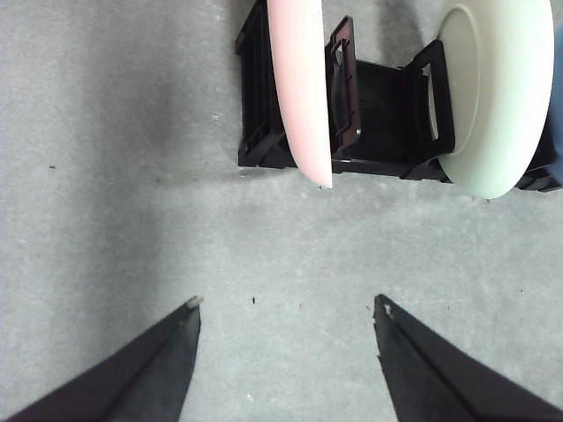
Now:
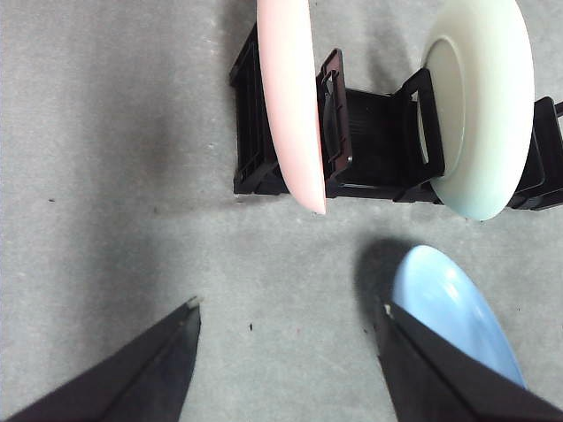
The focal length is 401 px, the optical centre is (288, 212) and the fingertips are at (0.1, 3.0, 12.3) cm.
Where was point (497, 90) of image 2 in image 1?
[515, 62]
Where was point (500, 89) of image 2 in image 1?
[518, 61]
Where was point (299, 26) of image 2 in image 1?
out of view
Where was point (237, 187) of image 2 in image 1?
[242, 159]
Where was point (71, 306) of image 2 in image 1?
[72, 275]
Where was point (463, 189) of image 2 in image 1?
[471, 168]
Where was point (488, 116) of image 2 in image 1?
[503, 89]
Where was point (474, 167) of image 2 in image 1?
[485, 144]
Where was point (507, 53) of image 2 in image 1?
[527, 23]
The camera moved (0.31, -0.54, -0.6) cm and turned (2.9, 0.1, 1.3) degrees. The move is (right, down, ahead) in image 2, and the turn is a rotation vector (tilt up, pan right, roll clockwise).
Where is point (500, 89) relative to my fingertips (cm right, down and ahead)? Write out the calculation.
Same point in image 1: (518, 61)
Lens distortion: small
Corrected for the turn = (518, 61) rotated by (-2.9, -0.1, -1.3) degrees = (510, 79)
Disparity in x = 510 − 500 = 10 px
Pixels from centre = 510 − 288 = 222 px
Depth = (focal length × move right − pixels from centre × move ahead) ÷ disparity = (401 × 0.31 − 222 × (-0.6)) ÷ 10 = (124.31 − (-133.2)) ÷ 10 = 257.51 ÷ 10 = 25.8 cm
Right of the camera = (x − centre x) × depth ÷ focal length = (500 − 288) × 25.8 ÷ 401 = 13.6 cm
Down from the camera = (y − centre y) × depth ÷ focal length = (89 − 212) × 25.8 ÷ 401 = -7.9 cm
Offset = (right, down, depth) − fingertips = (13.6, -7.9, 25.8) − (0.1, 3.0, 12.3) = (13.5, -10.9, 13.5) cm
If I closed now, would that point be between the fingertips? no
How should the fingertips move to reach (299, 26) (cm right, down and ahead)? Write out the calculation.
Same point in image 1: out of view, so can't triangulate
Estimated depth ≈ 21.6 cm
Right of the camera = (x − centre x) × depth ÷ focal length = (299 − 288) × 21.6 ÷ 401 = 0.6 cm
Down from the camera = (y − centre y) × depth ÷ focal length = (26 − 212) × 21.6 ÷ 401 = -10.0 cm
Offset = (right, down, depth) − fingertips = (0.6, -10.0, 21.6) − (0.1, 3.0, 12.3) = (0.5, -13.0, 9.3) cm
If I closed now, would that point be between the fingertips? no
